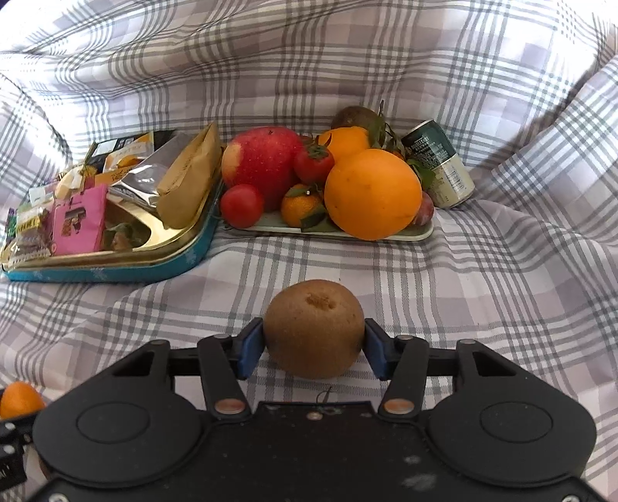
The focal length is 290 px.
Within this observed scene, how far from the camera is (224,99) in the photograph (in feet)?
1.009

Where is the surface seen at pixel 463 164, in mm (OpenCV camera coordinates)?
(164, -101, 282)

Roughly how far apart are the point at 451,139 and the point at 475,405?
31.3cm

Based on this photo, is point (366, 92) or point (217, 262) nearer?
point (217, 262)

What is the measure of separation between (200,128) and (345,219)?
0.251 m

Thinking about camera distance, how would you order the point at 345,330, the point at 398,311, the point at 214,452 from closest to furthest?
the point at 214,452 → the point at 345,330 → the point at 398,311

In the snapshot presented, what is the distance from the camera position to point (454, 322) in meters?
0.182

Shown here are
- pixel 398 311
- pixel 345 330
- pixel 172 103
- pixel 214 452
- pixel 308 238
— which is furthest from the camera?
pixel 172 103

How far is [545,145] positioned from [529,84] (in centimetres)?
6.7

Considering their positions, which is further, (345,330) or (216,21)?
(216,21)

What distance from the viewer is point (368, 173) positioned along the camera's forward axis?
0.625 ft

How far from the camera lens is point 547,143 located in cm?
20.1

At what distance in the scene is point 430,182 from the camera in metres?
0.287

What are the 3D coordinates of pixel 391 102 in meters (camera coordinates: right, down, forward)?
(0.084, -0.172, 0.284)

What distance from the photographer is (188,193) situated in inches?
8.54

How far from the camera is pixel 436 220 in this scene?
0.832ft

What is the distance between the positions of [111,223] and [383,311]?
23.9cm

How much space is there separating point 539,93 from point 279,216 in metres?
0.298

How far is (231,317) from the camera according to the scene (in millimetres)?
186

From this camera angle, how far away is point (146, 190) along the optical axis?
224mm

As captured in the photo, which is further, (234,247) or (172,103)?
(172,103)

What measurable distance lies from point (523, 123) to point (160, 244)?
1.206ft

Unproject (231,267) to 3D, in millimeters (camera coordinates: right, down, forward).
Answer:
(-64, 9, 211)
